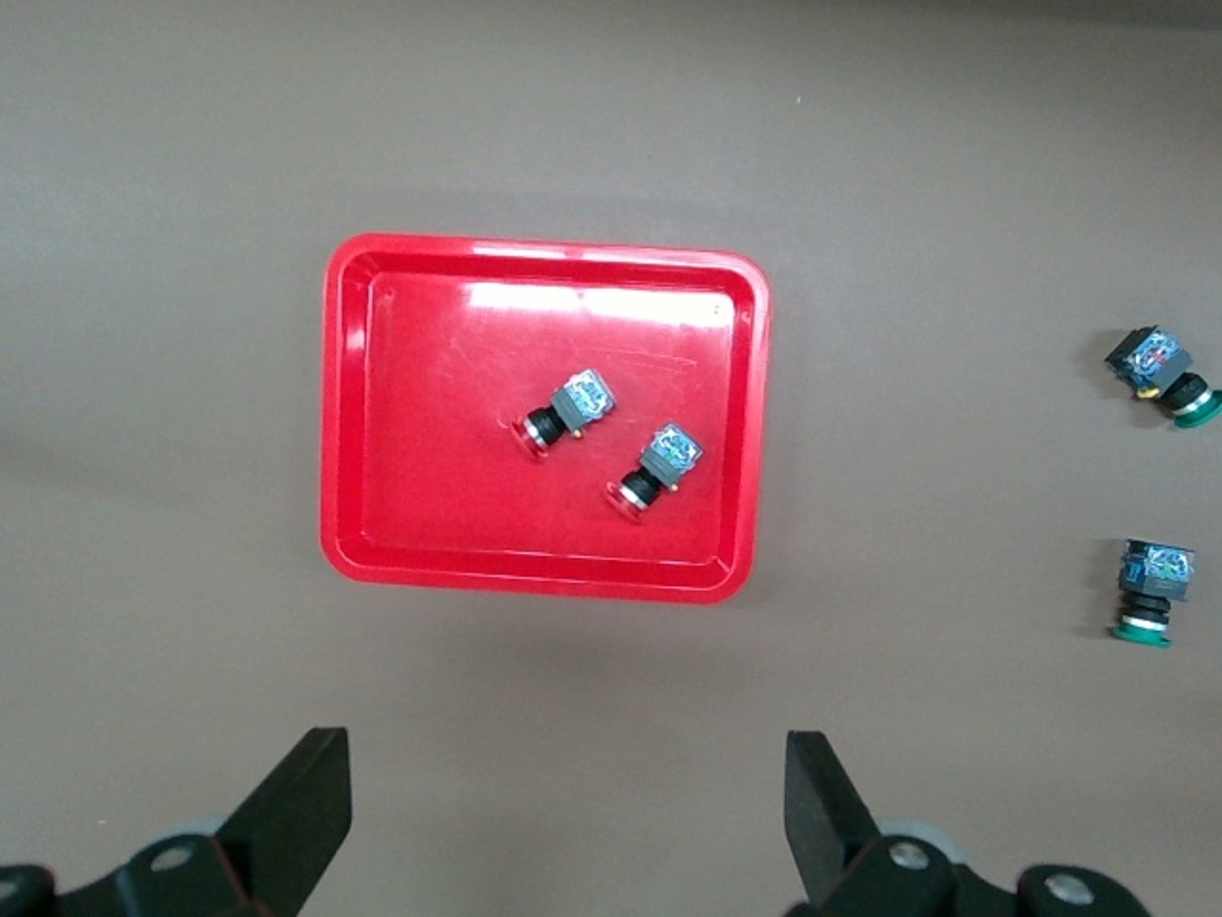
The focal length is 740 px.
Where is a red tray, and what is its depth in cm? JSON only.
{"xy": [451, 335], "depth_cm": 57.5}
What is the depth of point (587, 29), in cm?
54.9
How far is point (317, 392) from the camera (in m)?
0.584
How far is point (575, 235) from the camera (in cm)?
56.6
